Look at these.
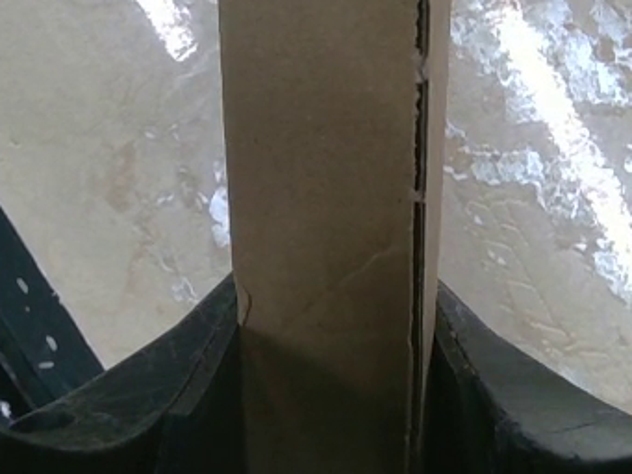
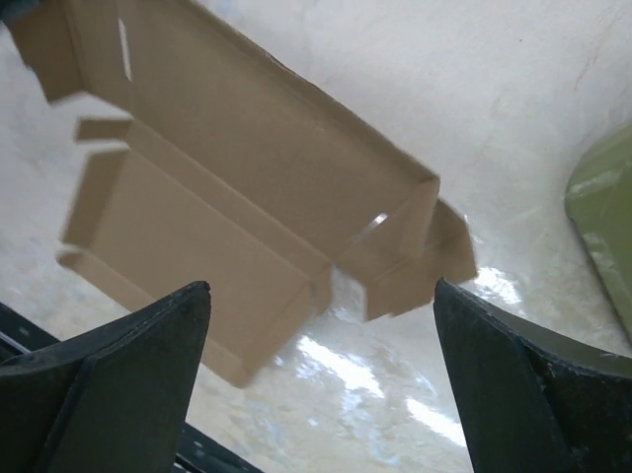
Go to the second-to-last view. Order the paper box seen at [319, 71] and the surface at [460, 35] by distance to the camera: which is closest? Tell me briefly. Closer: the paper box seen at [319, 71]
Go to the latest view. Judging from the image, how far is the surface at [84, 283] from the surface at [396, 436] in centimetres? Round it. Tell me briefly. The distance is about 37 cm.
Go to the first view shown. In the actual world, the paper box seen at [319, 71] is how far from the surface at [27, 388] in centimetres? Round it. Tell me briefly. That's roughly 24 cm.
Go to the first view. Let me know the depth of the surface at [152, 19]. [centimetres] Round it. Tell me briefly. Approximately 25 cm.
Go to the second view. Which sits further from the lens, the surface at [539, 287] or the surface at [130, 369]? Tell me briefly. That's the surface at [539, 287].
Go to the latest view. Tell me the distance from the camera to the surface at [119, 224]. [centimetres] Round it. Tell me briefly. Maybe 39 cm.
